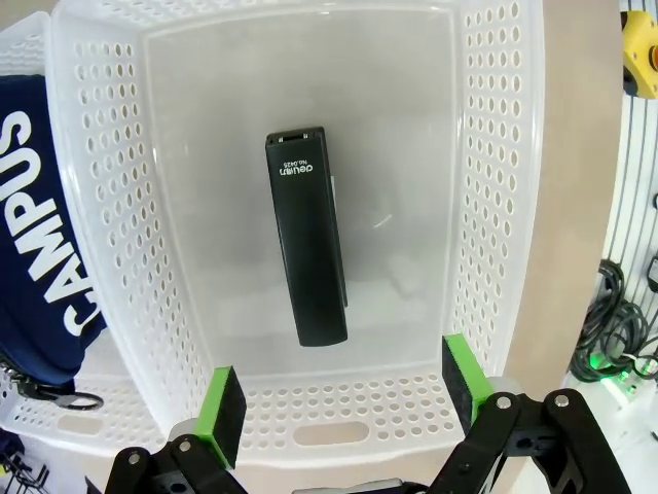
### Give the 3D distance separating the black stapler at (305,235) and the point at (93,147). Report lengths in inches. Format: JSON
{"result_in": 4.5}

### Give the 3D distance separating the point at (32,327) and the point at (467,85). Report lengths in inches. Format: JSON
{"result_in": 11.6}

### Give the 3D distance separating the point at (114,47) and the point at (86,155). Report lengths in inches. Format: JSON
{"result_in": 2.5}

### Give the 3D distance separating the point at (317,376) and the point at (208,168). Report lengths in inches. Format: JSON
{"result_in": 7.0}

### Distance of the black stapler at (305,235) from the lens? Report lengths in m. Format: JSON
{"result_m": 0.185}

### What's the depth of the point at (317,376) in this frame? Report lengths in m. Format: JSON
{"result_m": 0.285}

